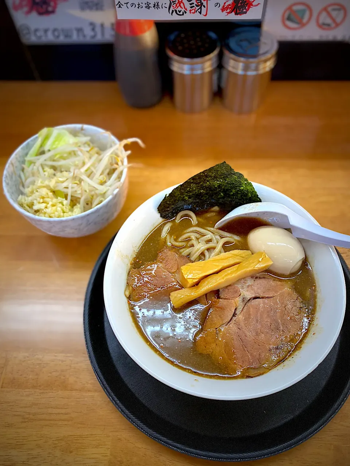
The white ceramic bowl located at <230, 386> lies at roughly 42 cm from the camera.
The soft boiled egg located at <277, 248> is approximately 4 cm in width.
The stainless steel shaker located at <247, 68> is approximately 6 cm in width.
